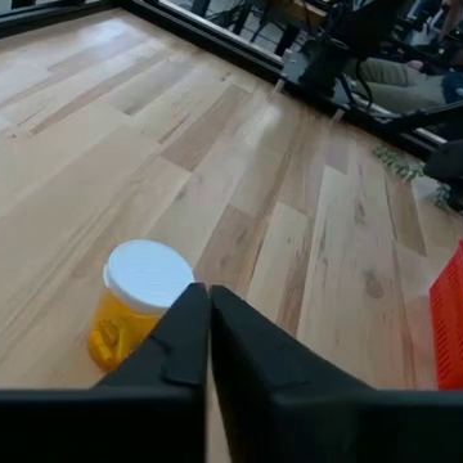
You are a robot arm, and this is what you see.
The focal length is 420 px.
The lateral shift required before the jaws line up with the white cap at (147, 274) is 23 mm left.
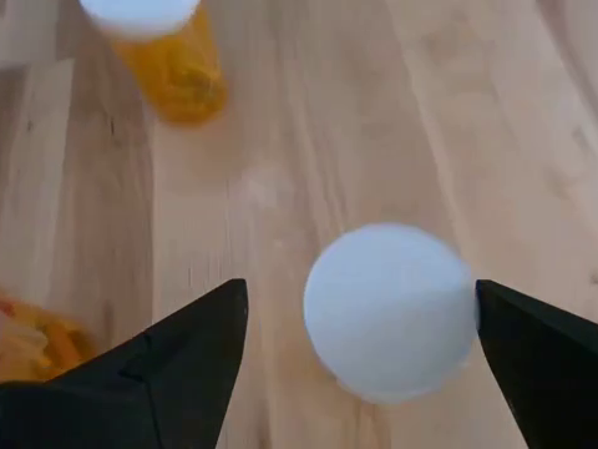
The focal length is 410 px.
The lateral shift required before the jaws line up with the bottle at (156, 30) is 74 mm left.
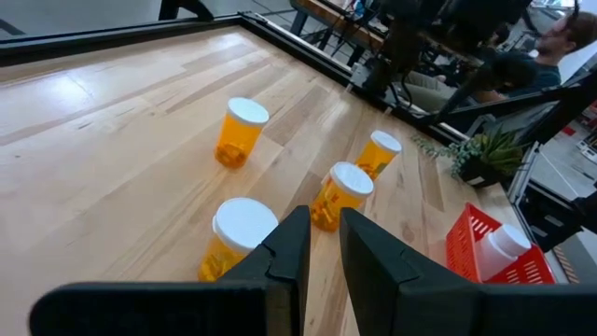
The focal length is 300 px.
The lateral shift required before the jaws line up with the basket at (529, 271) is 269 mm right.
